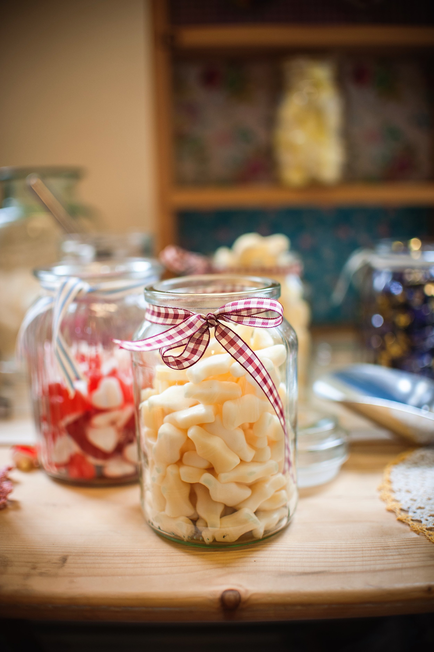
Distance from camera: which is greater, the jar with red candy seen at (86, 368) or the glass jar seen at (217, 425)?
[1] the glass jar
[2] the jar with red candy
2
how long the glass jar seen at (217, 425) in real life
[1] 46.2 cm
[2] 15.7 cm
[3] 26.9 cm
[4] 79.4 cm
2
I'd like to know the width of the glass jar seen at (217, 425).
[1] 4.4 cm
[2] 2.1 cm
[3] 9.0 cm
3
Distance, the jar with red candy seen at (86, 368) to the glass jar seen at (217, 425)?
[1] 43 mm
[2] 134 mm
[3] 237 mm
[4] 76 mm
2
